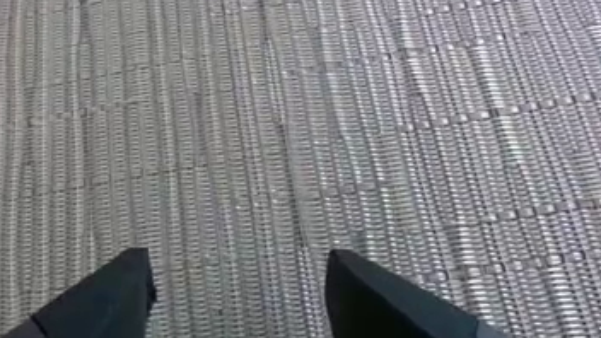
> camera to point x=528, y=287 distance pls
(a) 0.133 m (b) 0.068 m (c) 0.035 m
(a) 0.133 m
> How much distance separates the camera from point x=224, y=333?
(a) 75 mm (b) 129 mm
(b) 129 mm
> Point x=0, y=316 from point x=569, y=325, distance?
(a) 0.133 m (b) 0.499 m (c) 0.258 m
(a) 0.133 m
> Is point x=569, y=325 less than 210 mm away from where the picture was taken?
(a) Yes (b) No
(a) Yes
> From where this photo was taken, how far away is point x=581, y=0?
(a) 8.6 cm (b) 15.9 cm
(b) 15.9 cm
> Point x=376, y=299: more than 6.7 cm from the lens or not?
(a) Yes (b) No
(a) Yes
